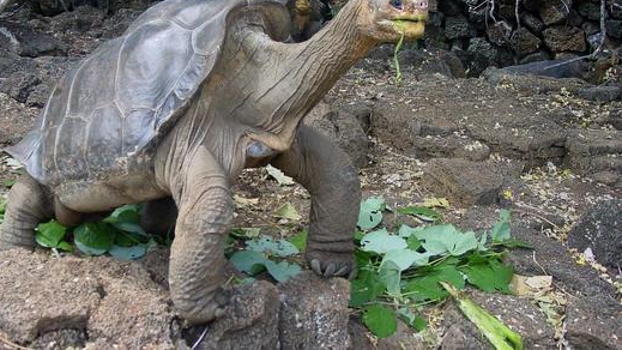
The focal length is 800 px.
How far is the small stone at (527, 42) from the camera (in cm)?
731.6
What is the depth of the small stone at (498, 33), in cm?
739.5
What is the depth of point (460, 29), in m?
7.516
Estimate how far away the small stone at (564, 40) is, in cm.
716.0
